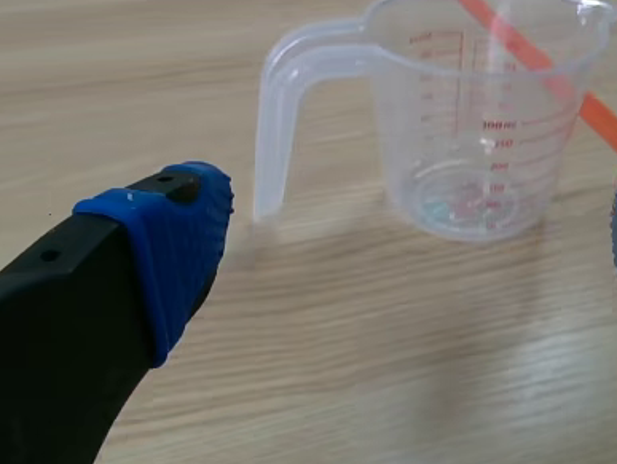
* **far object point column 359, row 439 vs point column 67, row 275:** point column 359, row 439
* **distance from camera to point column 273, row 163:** 26 cm
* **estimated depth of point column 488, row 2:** 26 cm
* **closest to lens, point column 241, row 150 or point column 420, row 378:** point column 420, row 378
